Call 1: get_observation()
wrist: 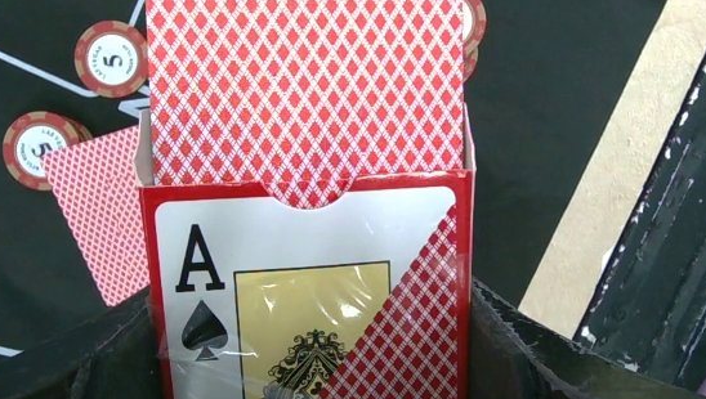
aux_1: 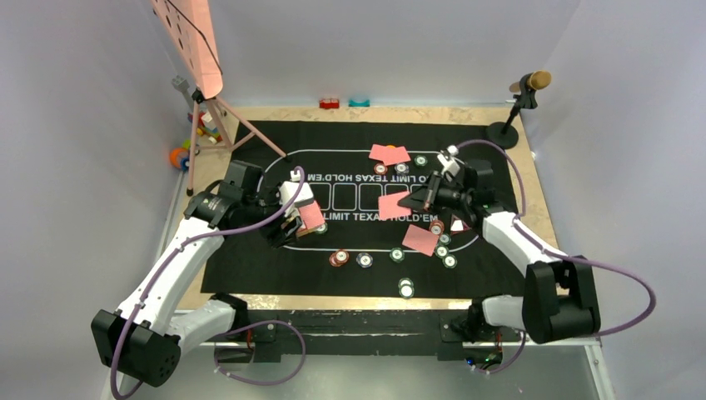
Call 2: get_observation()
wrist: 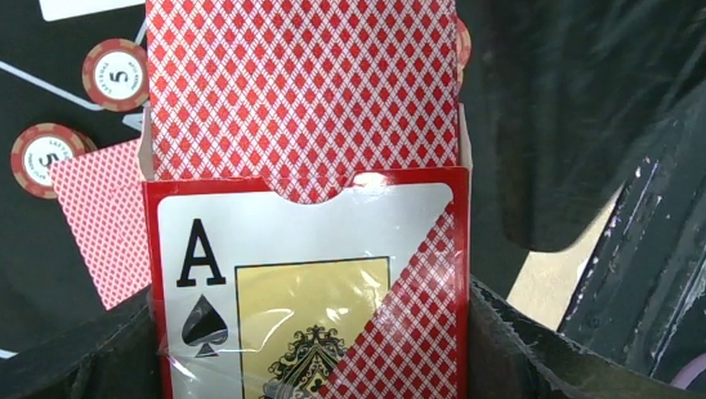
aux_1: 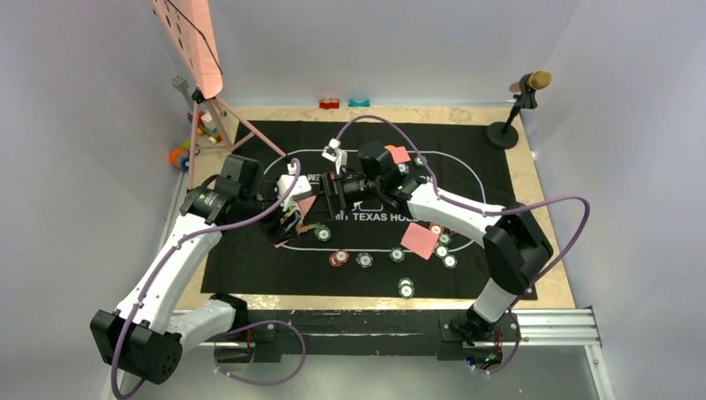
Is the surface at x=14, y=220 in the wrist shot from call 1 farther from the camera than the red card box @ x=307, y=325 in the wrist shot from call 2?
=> yes
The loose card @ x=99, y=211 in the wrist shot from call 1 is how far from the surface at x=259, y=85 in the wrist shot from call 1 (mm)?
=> 214
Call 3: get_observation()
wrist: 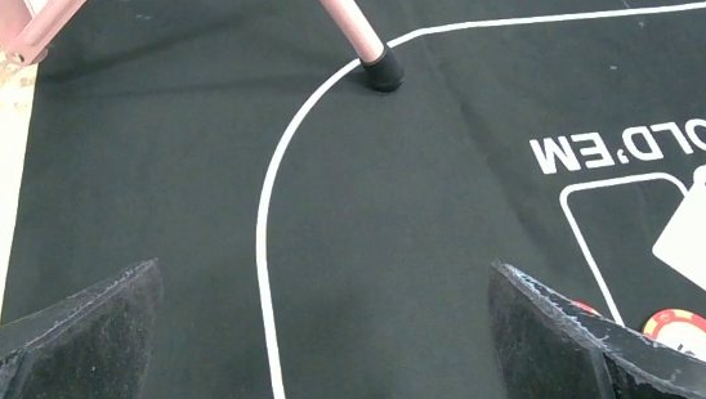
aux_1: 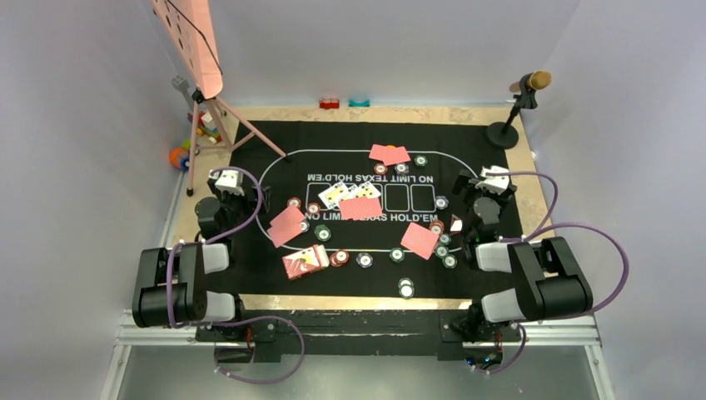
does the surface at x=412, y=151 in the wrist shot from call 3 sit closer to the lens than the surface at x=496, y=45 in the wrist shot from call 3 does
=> yes
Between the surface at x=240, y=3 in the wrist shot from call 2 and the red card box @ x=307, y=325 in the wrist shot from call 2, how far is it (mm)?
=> 66
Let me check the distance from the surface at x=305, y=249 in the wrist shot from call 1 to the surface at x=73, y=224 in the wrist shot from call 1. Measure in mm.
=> 225
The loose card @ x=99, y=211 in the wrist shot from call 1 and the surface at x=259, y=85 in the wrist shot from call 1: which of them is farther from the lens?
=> loose card @ x=99, y=211 in the wrist shot from call 1
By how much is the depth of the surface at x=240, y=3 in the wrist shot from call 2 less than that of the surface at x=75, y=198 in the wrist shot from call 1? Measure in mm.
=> 172
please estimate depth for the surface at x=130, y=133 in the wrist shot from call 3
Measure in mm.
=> 283
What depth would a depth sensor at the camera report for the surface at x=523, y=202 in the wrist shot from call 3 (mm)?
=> 277
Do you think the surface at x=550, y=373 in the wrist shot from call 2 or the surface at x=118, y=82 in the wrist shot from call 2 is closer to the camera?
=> surface at x=550, y=373 in the wrist shot from call 2
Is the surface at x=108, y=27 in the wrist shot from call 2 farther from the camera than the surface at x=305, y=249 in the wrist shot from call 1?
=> yes
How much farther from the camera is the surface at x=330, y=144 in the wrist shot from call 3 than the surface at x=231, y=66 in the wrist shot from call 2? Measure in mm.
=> 178
